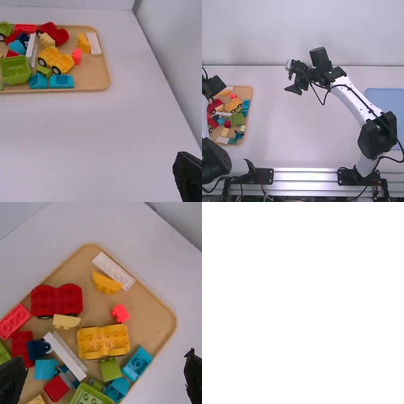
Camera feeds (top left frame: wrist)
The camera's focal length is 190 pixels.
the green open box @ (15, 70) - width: 7.3 cm.
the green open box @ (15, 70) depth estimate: 46.7 cm.
